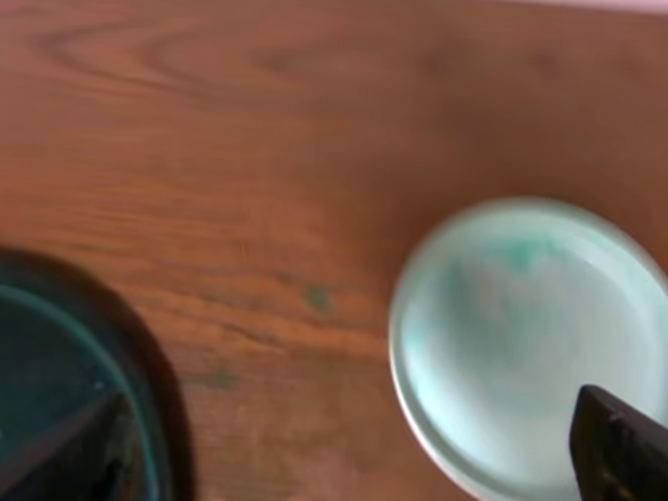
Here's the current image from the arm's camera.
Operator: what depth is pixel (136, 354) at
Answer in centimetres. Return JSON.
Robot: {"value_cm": 35.9}
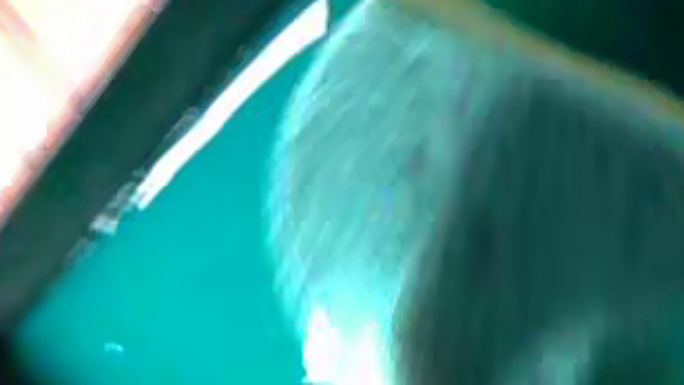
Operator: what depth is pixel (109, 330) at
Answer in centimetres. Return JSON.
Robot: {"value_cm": 18.5}
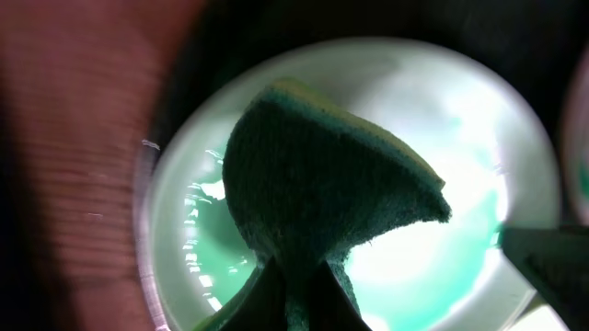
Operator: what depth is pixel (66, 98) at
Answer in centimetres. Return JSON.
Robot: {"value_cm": 12.6}
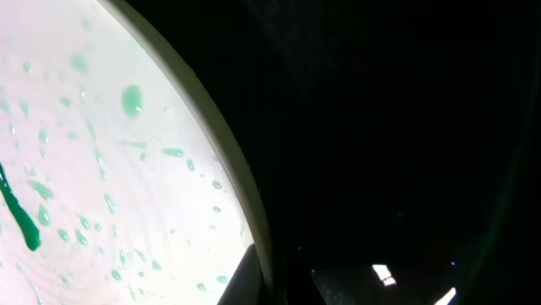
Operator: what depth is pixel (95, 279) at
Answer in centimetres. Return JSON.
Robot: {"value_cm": 13.7}
